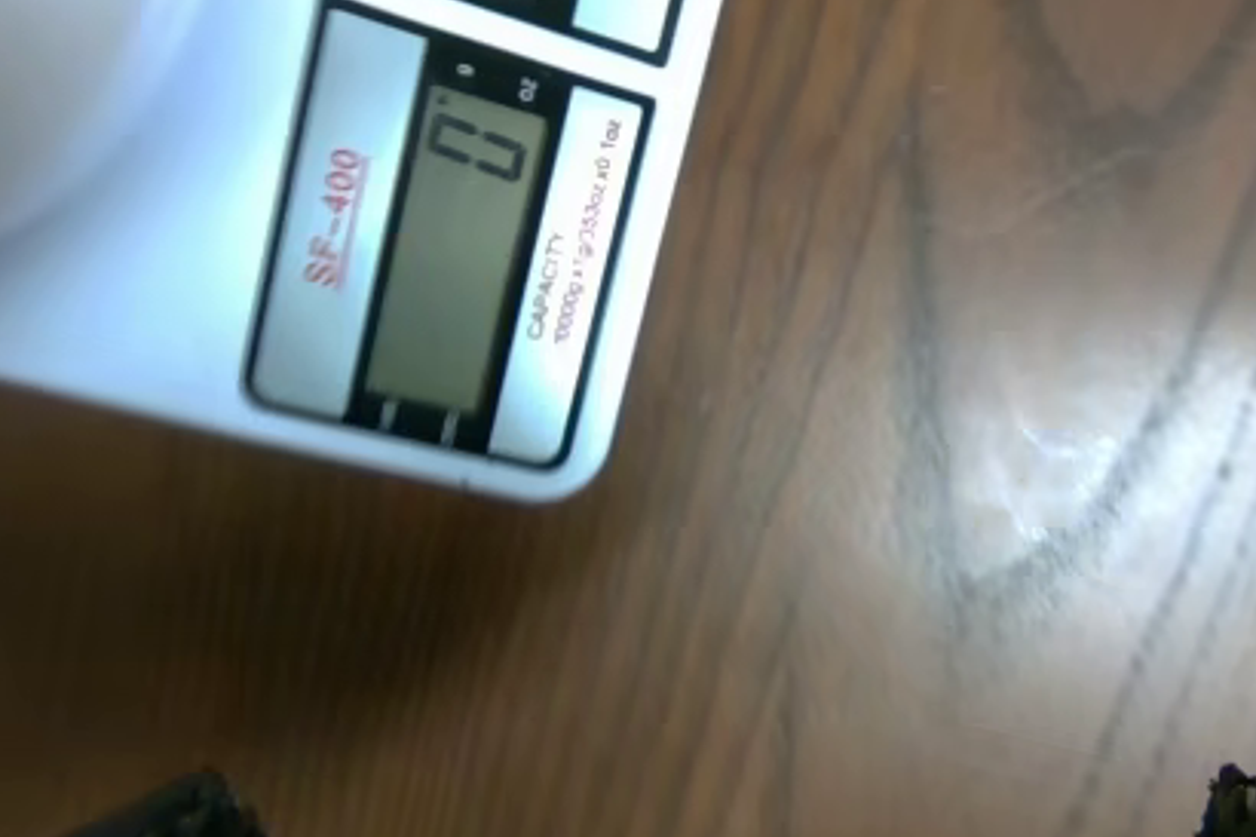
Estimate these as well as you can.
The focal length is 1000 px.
### Teleop here, how wide is the display so I can set the jaws? A rough figure will do. Spell it out.
Twenty millimetres.

### What would the display measure tip to tip? A rough figure will do. Spell it out.
Fifty-two millimetres.

### Roughly how far is the white scale seen at (310, 259) from the display seen at (479, 139) in the actual scene? A rough figure will do. Spell it out.
Thirty-five millimetres.

### What's the distance to the display from the camera position? A rough figure will do. Spell it out.
One hundred sixty-eight millimetres.

